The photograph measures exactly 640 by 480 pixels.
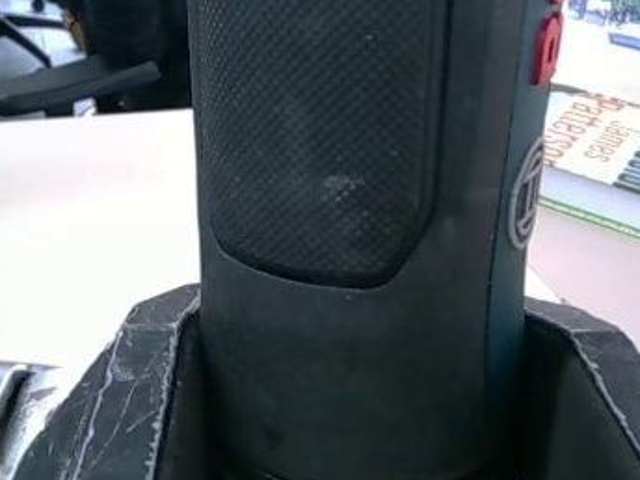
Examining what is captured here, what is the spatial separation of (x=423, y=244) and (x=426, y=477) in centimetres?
2.7

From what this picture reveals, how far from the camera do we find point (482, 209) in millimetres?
66

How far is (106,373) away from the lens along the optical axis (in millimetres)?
70

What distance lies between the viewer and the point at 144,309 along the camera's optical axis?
8.1cm

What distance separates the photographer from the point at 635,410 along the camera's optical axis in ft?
0.217

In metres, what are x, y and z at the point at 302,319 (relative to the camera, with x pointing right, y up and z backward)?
(-0.002, -0.008, -0.070)

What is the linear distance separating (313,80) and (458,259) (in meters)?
0.021

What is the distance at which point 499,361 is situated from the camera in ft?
0.248

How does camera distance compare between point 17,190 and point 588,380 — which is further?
point 17,190

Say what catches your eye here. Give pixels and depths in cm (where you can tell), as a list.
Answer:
- table [64, 222]
- electric screwdriver [363, 159]: 6.3 cm

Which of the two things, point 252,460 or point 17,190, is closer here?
point 252,460

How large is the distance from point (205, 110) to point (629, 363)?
48mm

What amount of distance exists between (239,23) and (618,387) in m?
0.048

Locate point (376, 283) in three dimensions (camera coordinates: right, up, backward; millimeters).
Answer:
(5, -4, -66)

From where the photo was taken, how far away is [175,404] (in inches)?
2.64

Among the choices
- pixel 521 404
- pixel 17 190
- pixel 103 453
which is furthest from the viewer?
pixel 17 190

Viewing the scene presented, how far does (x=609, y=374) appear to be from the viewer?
0.233 ft

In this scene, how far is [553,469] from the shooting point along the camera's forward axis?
77mm
